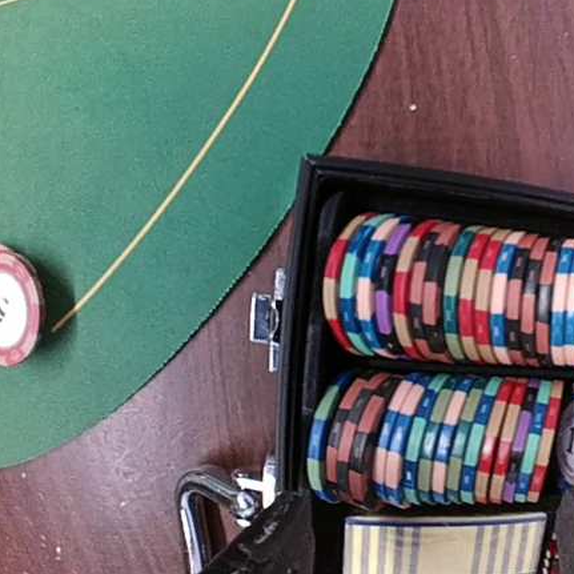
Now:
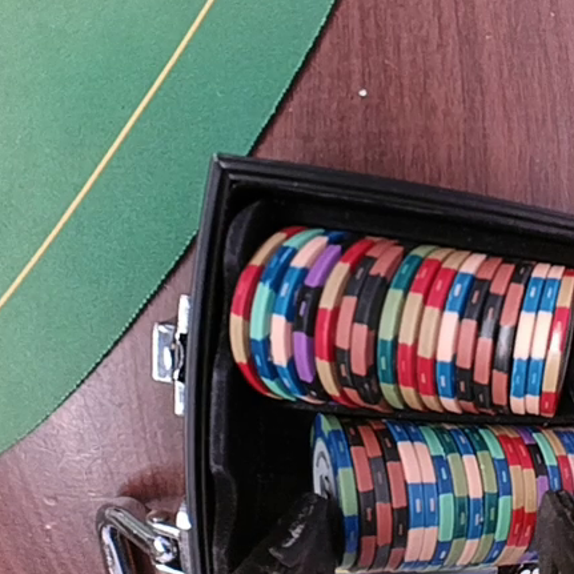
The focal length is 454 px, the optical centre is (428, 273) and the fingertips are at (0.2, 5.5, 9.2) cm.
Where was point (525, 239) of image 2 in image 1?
[556, 220]
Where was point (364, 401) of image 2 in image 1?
[431, 351]
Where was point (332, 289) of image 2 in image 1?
[406, 257]
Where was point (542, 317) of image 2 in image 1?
[573, 278]
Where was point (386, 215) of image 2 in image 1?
[443, 202]
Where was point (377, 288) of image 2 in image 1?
[442, 254]
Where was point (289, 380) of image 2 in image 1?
[371, 333]
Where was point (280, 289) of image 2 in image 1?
[364, 257]
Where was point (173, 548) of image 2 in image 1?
[255, 502]
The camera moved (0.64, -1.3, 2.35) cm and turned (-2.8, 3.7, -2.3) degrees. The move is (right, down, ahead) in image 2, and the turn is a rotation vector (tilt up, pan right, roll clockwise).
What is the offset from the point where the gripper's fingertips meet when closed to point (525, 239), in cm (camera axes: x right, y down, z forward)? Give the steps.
In image 1: (556, 220)
Lens distortion: small
Without the rotation = (556, 220) rotated by (2.8, -3.7, 2.3) degrees = (528, 203)
Disparity in y = 203 - 239 = -36 px
Pixels from centre = 203 - 273 = -70 px
Depth = (focal length · move down - pixels from centre · move ahead) / disparity = (454 · (-1.3) - (-70) · 2.35) / (-36) = (-590.2 - (-164.5)) / (-36) = -425.7 / (-36) = 11.8 cm
Right of the camera = (x - centre x) · depth / focal length = (525 - 428) · 11.8 / 454 = 2.5 cm
Down from the camera = (y - centre y) · depth / focal length = (239 - 273) · 11.8 / 454 = -0.9 cm
From the fingertips = (right, down, depth) - fingertips = (2.5, -0.9, 11.8) - (0.2, 5.5, 9.2) = (2.3, -6.4, 2.6) cm
Between the fingers? no
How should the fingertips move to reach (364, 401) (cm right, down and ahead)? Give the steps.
In image 1: (431, 351)
Lens distortion: small
Without the rotation = (431, 351) rotated by (2.8, -3.7, 2.3) degrees = (399, 328)
Disparity in y = 328 - 401 = -73 px
Pixels from centre = 328 - 273 = 55 px
Depth = (focal length · move down - pixels from centre · move ahead) / disparity = (454 · (-1.3) - 55 · 2.35) / (-73) = (-590.2 - 129.25) / (-73) = -719.45 / (-73) = 9.9 cm
Right of the camera = (x - centre x) · depth / focal length = (364 - 428) · 9.9 / 454 = -1.4 cm
Down from the camera = (y - centre y) · depth / focal length = (401 - 273) · 9.9 / 454 = 2.8 cm
From the fingertips = (right, down, depth) - fingertips = (-1.4, 2.8, 9.9) - (0.2, 5.5, 9.2) = (-1.6, -2.7, 0.7) cm
Between the fingers? no
